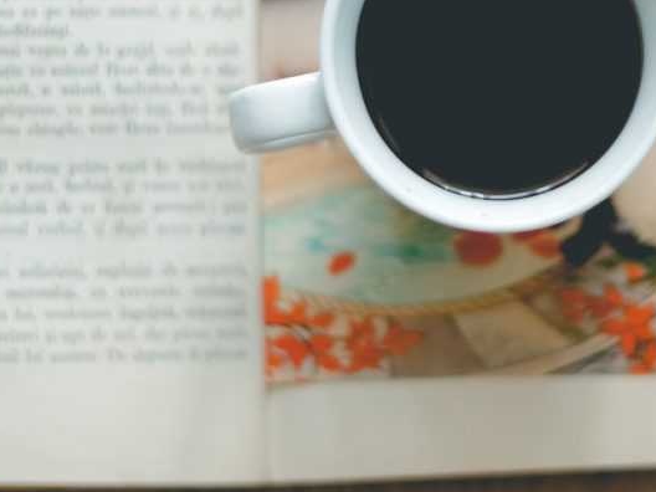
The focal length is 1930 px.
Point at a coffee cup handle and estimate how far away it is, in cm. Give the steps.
Location: (278, 114)
Endpoints: (230, 124), (326, 104)
Size in pixels = sqrt((326 - 230)**2 + (124 - 104)**2) = 98 px
Actual size ~ 2.1 cm
Distance = focal length * actual size / size in pixels = 1930 * 2.1 / 98 = 41.4 cm
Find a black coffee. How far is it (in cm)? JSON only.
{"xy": [500, 55], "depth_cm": 44.0}
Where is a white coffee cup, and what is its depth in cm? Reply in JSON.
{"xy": [342, 81], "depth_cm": 42.0}
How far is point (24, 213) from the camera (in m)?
0.468
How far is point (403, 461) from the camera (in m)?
0.466
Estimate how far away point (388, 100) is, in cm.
43.4
